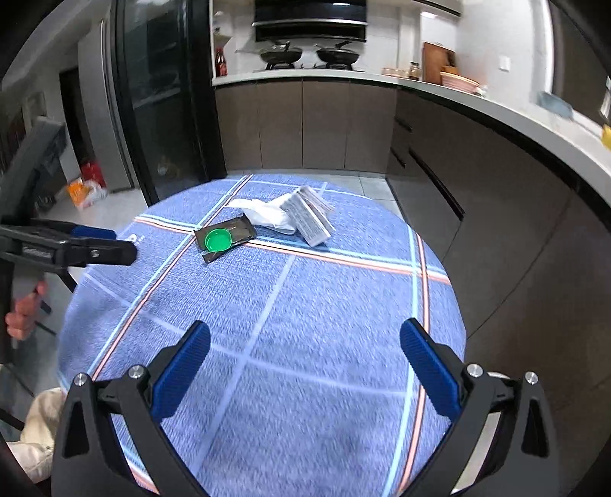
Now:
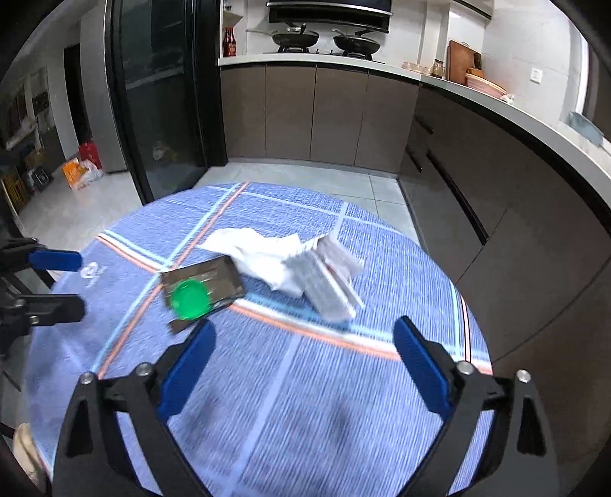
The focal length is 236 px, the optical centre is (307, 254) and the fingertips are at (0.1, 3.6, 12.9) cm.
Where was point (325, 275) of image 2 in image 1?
[307, 209]
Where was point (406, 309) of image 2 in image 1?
[370, 240]
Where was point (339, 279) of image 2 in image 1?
[317, 212]
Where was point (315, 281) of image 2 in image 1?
[301, 215]
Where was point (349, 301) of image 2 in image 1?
[324, 226]
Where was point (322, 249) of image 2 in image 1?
[304, 194]
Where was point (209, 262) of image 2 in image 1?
[229, 220]
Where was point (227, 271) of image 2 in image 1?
[243, 224]
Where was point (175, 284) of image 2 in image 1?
[206, 234]
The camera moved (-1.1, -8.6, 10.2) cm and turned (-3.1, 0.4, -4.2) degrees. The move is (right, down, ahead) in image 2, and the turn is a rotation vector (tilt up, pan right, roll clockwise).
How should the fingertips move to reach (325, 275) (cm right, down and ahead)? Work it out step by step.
In image 1: (307, 209)
Lens distortion: small
Without the rotation = (307, 209) rotated by (3.1, -0.4, 4.2) degrees = (309, 196)
Disparity in y = 196 - 275 = -79 px
Pixels from centre = 196 - 254 = -58 px
Depth = (focal length × move down - pixels from centre × move ahead) / disparity = (236 × (-8.6) - (-58) × 10.2) / (-79) = (-2029.6 - (-591.6)) / (-79) = -1438 / (-79) = 18.2 cm
Right of the camera = (x - centre x) × depth / focal length = (325 - 307) × 18.2 / 236 = 1.4 cm
Down from the camera = (y - centre y) × depth / focal length = (275 - 254) × 18.2 / 236 = 1.6 cm
Offset = (right, down, depth) - fingertips = (1.4, 1.6, 18.2) - (0.1, 3.6, 12.9) = (1.3, -2.0, 5.3) cm
Would closing now pinch that exact spot? no
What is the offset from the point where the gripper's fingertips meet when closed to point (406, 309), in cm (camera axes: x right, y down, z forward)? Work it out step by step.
In image 1: (370, 240)
Lens distortion: too large to triangulate
Estimated depth ≈ 21.6 cm
Right of the camera ≈ 9.9 cm
Down from the camera ≈ 5.5 cm
Offset = (right, down, depth) - fingertips = (9.9, 5.5, 21.6) - (0.1, 3.6, 12.9) = (9.8, 1.9, 8.7) cm
Would closing now pinch that exact spot? no
